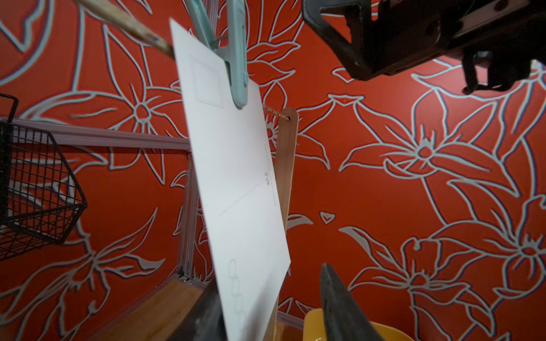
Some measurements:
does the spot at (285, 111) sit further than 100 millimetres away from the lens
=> Yes.
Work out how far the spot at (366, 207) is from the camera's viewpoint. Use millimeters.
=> The depth is 506 millimetres.
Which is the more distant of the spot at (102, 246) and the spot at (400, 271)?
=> It would be the spot at (400, 271).
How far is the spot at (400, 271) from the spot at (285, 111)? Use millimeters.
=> Close to 499 millimetres.
